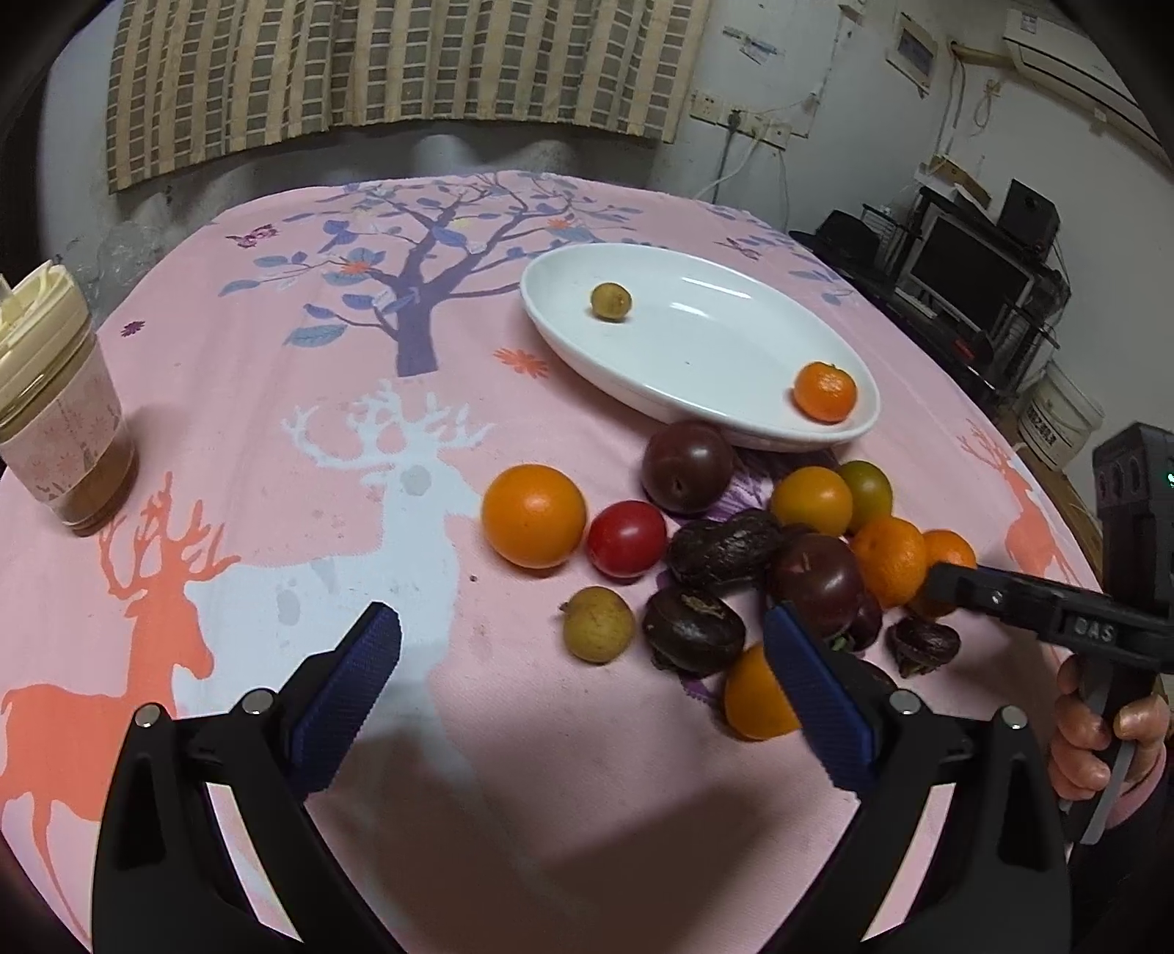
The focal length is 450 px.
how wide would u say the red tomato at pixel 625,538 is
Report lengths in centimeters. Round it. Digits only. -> 3
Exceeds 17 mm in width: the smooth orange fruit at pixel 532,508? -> yes
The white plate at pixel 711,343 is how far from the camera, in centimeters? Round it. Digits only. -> 31
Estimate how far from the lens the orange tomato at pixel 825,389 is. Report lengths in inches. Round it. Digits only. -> 10
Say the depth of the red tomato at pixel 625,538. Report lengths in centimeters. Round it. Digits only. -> 16
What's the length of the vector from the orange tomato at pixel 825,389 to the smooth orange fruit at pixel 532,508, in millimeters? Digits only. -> 201
